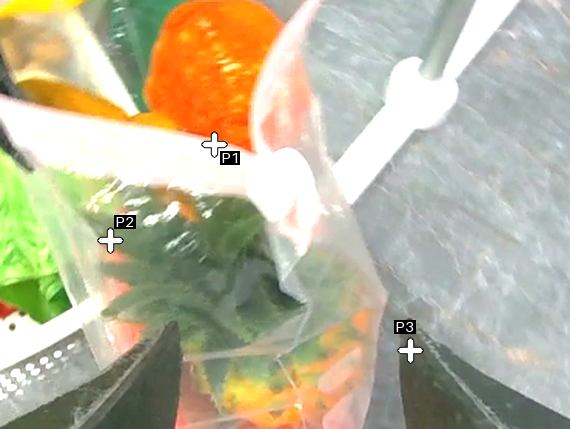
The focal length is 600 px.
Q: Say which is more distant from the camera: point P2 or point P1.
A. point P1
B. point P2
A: B. point P2
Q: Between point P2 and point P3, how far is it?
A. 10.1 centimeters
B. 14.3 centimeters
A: A. 10.1 centimeters
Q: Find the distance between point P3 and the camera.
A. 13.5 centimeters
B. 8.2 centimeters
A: A. 13.5 centimeters
